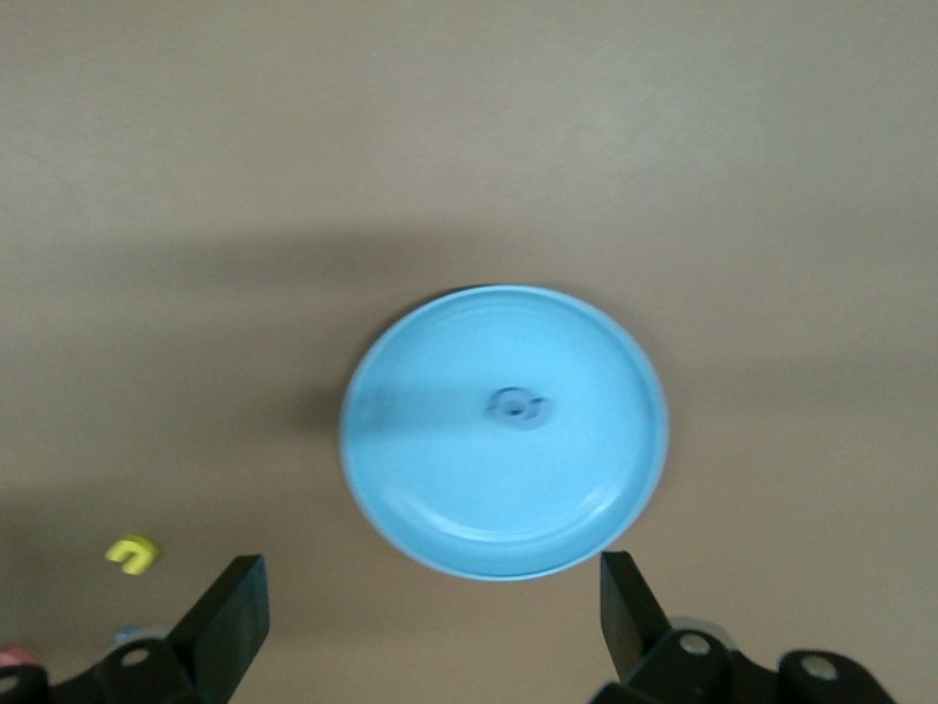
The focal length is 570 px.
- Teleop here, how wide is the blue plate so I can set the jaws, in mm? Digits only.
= 199
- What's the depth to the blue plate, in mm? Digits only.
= 359
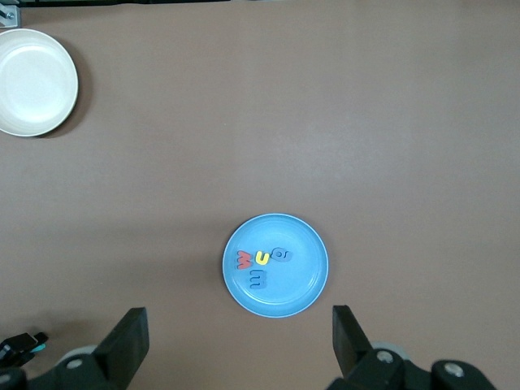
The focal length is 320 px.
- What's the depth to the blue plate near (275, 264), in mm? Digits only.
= 607
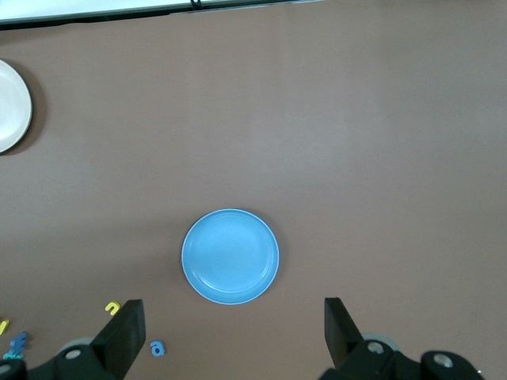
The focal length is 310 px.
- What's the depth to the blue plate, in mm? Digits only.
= 640
